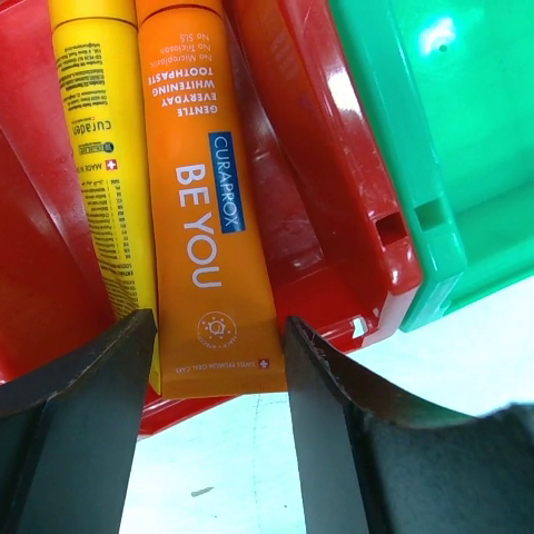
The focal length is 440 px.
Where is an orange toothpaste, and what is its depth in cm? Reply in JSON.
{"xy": [200, 211], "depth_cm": 14.1}
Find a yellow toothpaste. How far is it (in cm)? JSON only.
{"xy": [106, 178], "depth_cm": 14.4}
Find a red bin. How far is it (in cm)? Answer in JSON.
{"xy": [1, 167], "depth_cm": 15.9}
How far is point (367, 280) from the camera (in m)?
0.137
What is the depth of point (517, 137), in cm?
17.8
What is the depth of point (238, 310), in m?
0.148
